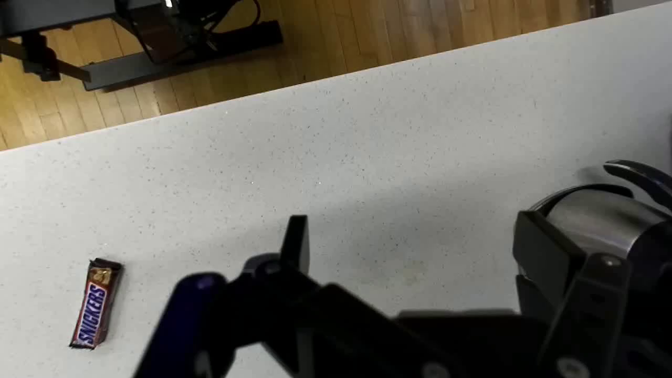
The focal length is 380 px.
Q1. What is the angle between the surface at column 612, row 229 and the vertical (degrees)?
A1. 8

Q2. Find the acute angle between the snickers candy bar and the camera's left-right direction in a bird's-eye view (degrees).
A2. 74

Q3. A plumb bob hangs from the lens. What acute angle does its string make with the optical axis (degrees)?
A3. 14

